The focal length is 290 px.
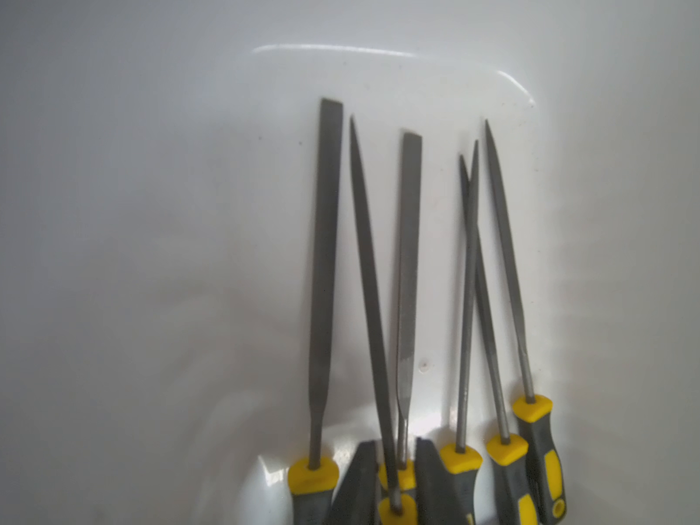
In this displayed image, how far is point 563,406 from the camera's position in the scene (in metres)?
0.141

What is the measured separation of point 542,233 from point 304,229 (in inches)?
4.33

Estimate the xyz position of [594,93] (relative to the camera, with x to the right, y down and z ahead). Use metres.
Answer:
(0.096, -0.062, 0.109)

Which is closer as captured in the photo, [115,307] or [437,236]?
[115,307]

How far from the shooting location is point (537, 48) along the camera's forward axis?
109 millimetres

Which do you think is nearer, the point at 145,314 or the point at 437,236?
the point at 145,314

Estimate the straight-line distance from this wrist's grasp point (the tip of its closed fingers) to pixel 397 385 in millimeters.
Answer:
33

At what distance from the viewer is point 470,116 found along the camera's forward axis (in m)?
0.120

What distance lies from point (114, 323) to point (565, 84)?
0.588 ft

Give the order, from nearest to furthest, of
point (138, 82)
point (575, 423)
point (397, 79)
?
point (138, 82), point (397, 79), point (575, 423)

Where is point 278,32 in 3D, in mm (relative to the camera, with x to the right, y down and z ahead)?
(-22, -67, 97)

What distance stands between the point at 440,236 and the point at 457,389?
0.067 m

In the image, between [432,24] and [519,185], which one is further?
[519,185]

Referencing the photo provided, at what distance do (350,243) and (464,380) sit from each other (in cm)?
7.8

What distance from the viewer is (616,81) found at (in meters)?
0.104

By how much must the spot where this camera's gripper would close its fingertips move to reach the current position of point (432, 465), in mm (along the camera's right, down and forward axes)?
(13, -5, -20)

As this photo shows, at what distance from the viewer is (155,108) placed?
3.54 inches

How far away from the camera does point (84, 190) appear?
0.285 feet

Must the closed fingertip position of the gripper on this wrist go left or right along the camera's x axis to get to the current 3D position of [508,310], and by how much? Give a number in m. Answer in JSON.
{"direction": "right", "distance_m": 0.067}

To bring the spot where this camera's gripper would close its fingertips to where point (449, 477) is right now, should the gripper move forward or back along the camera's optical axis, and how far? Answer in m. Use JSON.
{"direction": "back", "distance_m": 0.025}

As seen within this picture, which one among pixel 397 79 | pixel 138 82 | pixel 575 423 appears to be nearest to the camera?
pixel 138 82

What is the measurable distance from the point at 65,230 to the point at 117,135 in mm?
28

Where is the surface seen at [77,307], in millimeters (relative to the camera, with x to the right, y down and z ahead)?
(-77, 12, 89)

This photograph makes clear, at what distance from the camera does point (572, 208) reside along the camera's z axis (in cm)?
12.6

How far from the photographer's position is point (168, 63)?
90 millimetres

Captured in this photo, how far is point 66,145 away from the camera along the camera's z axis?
3.35 inches

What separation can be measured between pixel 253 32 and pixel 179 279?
75 mm
